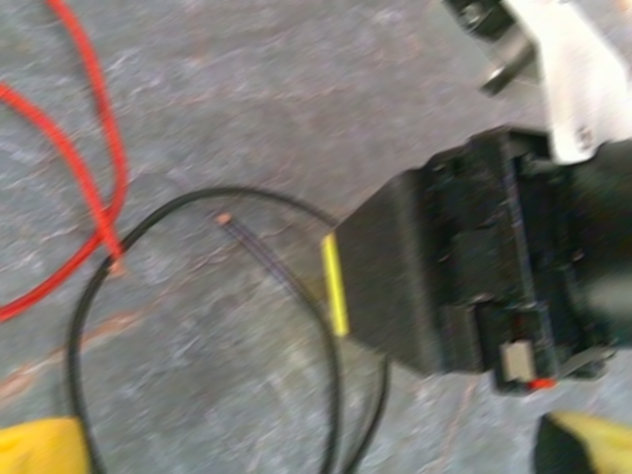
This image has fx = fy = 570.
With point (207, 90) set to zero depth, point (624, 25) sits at 33cm.
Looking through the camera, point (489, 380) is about 26cm away.
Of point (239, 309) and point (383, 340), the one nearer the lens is point (383, 340).
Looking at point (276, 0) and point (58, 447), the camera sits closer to point (58, 447).
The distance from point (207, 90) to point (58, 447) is 16cm.
